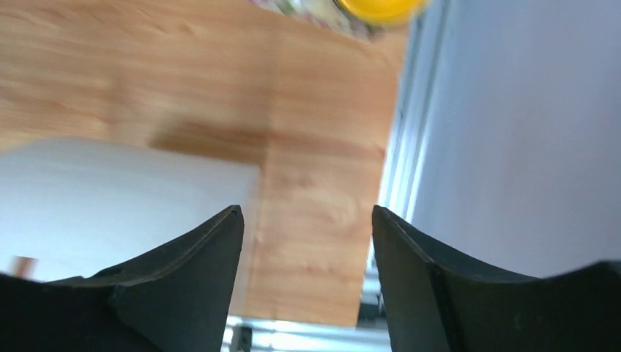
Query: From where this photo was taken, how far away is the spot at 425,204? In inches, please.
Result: Approx. 17.4 in.
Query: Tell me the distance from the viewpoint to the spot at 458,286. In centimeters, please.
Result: Approx. 6.1 cm.
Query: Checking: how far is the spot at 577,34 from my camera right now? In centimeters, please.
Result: Approx. 22.6 cm.
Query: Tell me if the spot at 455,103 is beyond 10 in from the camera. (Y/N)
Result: Y.
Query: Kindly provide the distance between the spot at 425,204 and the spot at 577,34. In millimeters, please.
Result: Approx. 261 mm.
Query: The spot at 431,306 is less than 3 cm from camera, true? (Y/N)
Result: N.
